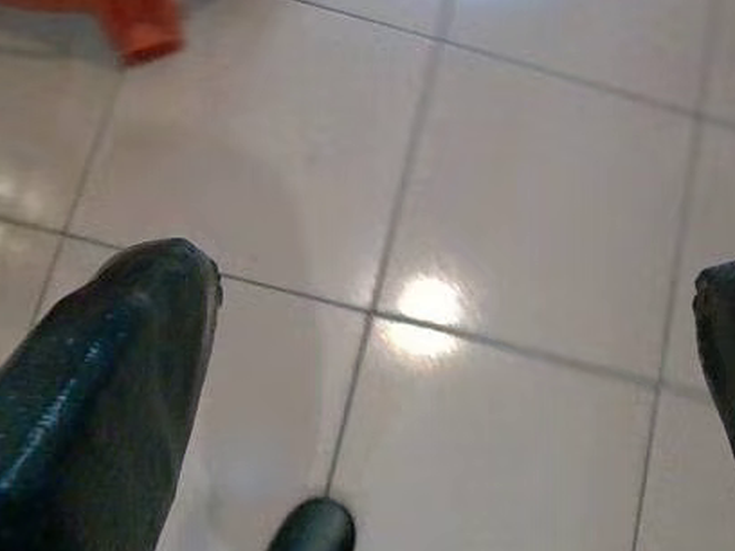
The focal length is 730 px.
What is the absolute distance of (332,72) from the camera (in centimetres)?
72.2

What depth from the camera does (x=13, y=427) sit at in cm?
6.1

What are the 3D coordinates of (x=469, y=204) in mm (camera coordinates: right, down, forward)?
(100, -71, 712)

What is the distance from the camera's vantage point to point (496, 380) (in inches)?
26.93

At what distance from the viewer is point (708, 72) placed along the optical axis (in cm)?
78.7

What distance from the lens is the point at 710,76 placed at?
0.787m

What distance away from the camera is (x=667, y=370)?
0.702 m

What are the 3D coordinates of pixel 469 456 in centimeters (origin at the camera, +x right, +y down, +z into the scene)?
(9.3, 16.4, 67.0)

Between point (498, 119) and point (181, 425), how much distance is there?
2.246 feet

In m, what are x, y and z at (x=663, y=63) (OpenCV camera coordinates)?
(0.327, -0.234, 0.780)

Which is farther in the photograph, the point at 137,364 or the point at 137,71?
the point at 137,71

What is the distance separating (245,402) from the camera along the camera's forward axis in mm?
661

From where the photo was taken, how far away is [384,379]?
26.61 inches

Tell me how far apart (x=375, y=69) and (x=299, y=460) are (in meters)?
0.384

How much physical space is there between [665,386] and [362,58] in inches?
17.33

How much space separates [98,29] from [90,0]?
0.047m

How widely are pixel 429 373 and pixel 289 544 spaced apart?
191 mm

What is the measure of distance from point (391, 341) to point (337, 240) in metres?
0.108

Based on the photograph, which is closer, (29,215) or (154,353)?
(154,353)

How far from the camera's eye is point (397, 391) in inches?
26.55

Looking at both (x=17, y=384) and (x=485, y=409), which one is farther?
(x=485, y=409)
